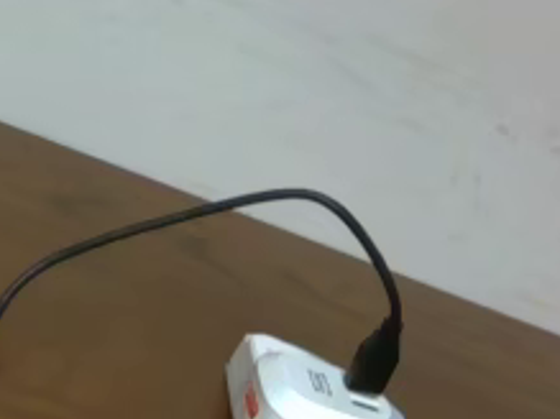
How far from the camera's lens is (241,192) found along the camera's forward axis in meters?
0.638

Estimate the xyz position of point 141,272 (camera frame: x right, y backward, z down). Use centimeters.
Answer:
(-8.3, -49.6, 3.7)

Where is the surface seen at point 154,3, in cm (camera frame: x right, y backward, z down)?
(-8.6, -57.0, -14.0)

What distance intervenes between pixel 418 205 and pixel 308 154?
0.307ft

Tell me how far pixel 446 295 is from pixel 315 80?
201mm

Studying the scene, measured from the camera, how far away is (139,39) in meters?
0.578

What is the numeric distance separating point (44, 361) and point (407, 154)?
34.7 cm

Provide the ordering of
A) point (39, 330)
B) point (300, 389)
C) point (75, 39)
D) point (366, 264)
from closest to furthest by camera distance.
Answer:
1. point (300, 389)
2. point (39, 330)
3. point (75, 39)
4. point (366, 264)

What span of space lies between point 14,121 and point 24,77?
0.112 ft

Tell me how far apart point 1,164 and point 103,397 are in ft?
0.731

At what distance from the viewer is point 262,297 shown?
53.6 centimetres

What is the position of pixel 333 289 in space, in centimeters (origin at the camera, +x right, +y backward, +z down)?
(3.4, -59.8, 5.6)

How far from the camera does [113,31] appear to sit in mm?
573

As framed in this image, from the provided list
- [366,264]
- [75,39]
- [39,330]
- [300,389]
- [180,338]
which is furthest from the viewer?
[366,264]

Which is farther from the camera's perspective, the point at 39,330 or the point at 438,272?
the point at 438,272

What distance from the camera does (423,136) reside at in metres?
0.637

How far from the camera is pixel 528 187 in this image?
2.183 feet

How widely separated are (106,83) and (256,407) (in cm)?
31.5

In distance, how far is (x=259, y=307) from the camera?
52.5 centimetres

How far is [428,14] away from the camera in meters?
0.600

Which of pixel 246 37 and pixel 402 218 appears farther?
pixel 402 218

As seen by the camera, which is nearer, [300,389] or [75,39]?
[300,389]

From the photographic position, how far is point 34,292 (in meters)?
0.423
